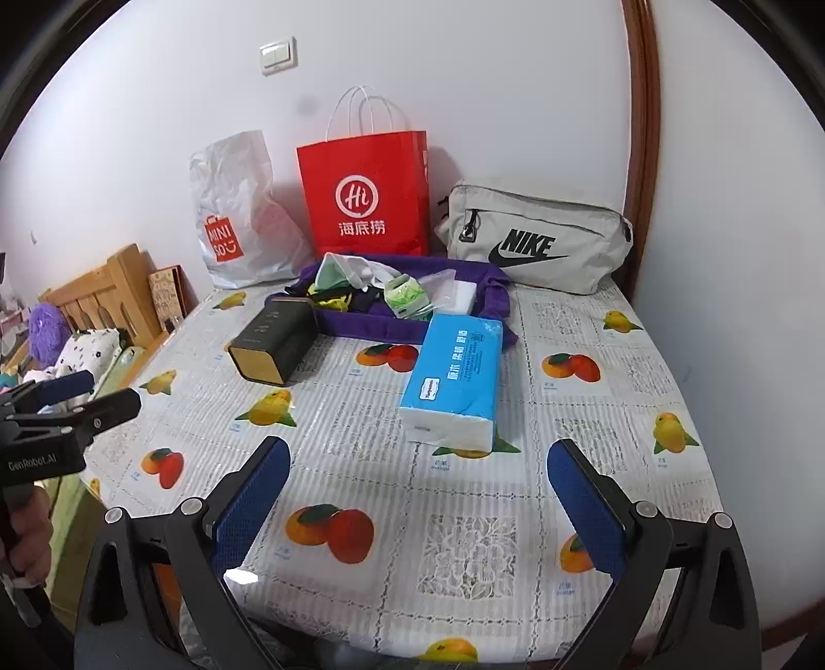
- From the camera, how far is the red paper bag at 366,191? Round it.
- 0.53m
- How far does the white Miniso plastic bag at 232,217 lie from the point of view of this shot? Round it.
- 0.49m
- I'd like the distance from the camera to the purple fabric tray at 372,325. Round it.
- 0.44m
- For this photo, is the fruit-print table at 387,438 or the grey Nike pouch at 537,237 closer to the camera?
- the fruit-print table
- What's the minimum gripper opening that fits around the blue tissue pack at 454,379? Round it.
- 0.09m
- how far away is the blue tissue pack at 454,379 from the camera in this shot
Round it.
- 0.30m
